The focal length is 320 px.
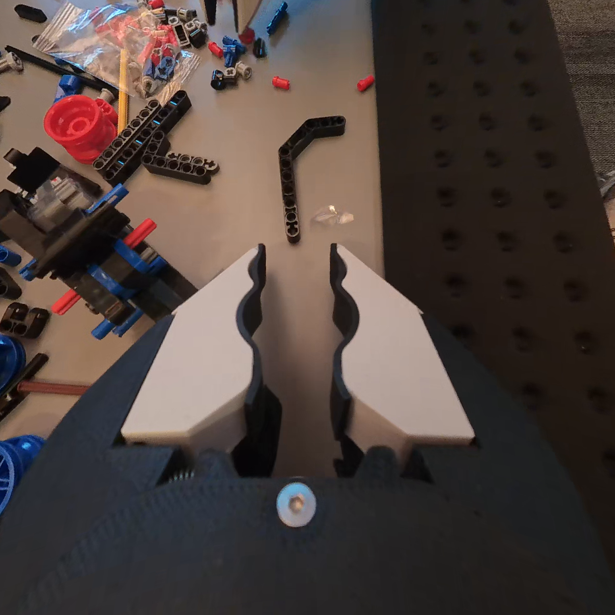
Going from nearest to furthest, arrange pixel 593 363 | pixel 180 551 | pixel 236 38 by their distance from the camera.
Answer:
pixel 180 551, pixel 593 363, pixel 236 38

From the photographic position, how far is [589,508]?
0.12 meters

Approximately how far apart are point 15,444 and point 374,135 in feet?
0.76

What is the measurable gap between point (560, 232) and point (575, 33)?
1548 mm

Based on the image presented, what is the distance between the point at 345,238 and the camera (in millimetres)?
166

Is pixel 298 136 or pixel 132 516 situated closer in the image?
pixel 132 516

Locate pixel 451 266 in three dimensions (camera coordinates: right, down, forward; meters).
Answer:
(0.063, -0.019, 0.141)

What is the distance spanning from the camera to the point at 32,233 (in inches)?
4.29

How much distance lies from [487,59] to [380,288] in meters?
0.16

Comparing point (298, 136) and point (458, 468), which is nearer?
point (458, 468)

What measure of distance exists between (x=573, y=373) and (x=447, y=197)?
88 millimetres

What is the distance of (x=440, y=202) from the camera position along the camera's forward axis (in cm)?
14.8

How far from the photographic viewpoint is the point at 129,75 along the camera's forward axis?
7.31 inches

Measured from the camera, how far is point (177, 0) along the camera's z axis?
20.6 centimetres

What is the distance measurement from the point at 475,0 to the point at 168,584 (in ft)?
0.90

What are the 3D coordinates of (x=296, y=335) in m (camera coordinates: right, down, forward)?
(-0.005, 0.012, 0.156)

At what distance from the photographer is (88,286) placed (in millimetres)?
114

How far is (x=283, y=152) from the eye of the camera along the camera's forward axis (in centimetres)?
17.2

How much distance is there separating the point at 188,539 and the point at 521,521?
0.05 meters

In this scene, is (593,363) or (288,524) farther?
(593,363)

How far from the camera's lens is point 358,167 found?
174 mm

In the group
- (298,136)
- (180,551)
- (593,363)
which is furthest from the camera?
(298,136)

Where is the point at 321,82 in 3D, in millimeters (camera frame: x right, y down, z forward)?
(9, -140, 187)
